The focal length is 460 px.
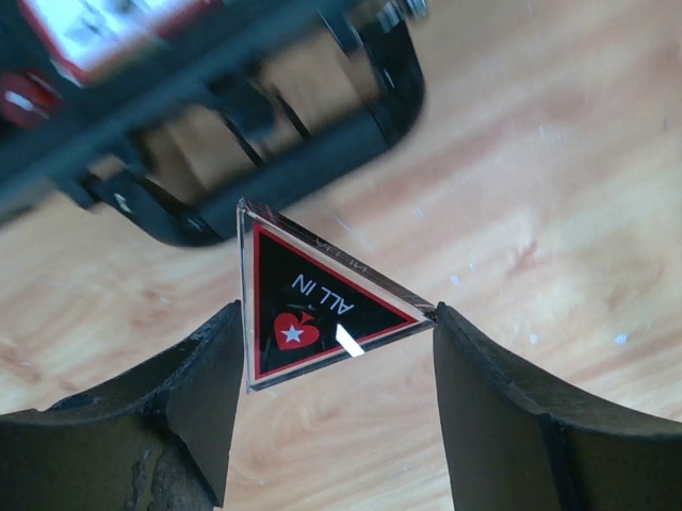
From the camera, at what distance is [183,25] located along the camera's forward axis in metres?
0.158

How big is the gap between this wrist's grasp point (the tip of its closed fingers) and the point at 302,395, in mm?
125

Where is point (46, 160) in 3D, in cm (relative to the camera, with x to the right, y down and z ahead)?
(-11.1, -3.6, 17.4)

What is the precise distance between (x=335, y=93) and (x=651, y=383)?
229 millimetres

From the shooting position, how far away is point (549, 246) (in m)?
0.230

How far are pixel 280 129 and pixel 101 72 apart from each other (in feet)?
0.229

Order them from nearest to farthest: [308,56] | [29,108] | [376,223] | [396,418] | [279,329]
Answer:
[279,329]
[29,108]
[308,56]
[376,223]
[396,418]

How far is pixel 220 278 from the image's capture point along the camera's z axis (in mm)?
240

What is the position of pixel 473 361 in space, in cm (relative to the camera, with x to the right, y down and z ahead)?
(2.8, 2.2, 9.6)

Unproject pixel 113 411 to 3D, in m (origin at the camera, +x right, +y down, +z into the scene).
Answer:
(-0.033, 0.022, 0.066)

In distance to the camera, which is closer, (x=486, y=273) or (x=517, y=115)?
(x=517, y=115)

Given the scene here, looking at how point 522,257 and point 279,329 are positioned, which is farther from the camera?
point 522,257

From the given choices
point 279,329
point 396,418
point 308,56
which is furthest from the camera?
point 396,418

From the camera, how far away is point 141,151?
17.9 centimetres

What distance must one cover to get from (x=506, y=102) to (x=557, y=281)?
9.4cm

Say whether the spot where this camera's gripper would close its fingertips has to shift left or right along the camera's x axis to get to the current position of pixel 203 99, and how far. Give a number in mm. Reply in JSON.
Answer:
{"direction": "left", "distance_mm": 51}

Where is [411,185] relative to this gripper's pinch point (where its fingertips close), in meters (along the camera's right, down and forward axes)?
(0.034, -0.053, 0.075)

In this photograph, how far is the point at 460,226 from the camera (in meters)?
0.229

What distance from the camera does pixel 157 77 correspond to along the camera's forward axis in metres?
0.163

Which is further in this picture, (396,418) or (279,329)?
(396,418)

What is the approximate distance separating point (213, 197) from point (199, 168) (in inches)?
1.14

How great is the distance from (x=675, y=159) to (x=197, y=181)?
23.0 cm

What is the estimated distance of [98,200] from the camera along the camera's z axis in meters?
0.188

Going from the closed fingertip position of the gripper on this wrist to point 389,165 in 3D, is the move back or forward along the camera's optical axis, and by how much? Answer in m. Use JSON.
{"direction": "forward", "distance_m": 0.073}

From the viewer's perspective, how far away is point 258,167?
20.2cm

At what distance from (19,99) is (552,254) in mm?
242

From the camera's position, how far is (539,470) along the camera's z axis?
0.211 feet
